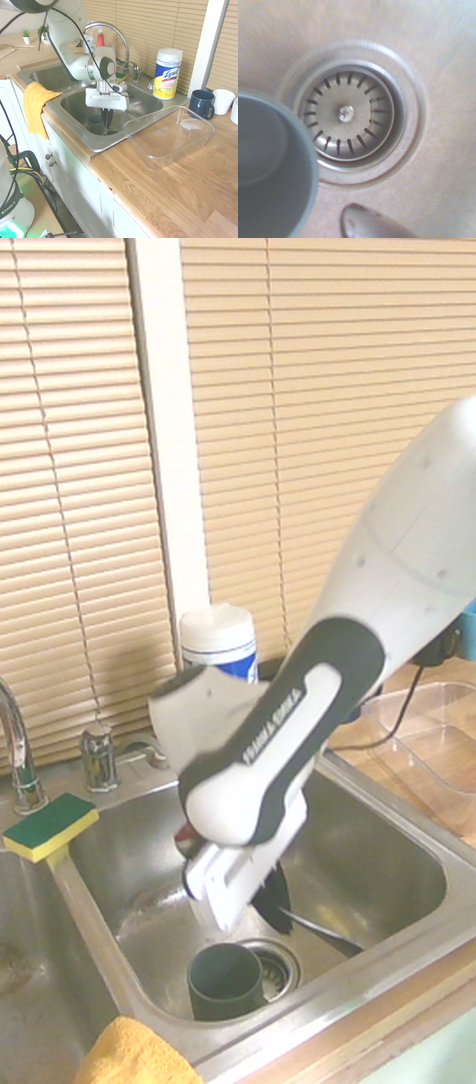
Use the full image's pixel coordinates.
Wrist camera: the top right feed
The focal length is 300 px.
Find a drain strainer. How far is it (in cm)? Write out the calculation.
Location: (346, 115)
Opposite edges: (329, 74), (369, 154)
Span in the image = sqrt((369 - 329)^2 + (154 - 74)^2) = 89 px
Physical span: about 7.6 cm
Depth = focal length * physical span / span in the image = 300 * 7.6 / 89 = 25.6 cm
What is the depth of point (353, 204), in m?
0.264
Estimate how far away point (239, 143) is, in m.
0.238
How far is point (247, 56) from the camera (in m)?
0.225
